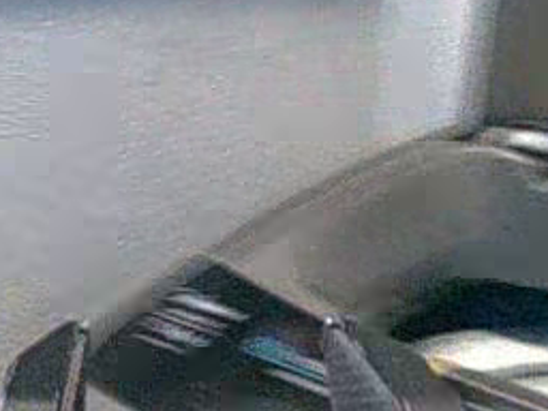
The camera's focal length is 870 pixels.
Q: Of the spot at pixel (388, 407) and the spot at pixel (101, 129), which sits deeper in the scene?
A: The spot at pixel (101, 129)
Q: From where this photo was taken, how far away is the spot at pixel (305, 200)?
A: 58 cm
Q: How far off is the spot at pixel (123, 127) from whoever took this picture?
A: 68 cm
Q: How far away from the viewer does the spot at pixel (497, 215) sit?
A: 62 cm
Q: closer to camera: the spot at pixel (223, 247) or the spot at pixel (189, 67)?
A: The spot at pixel (223, 247)
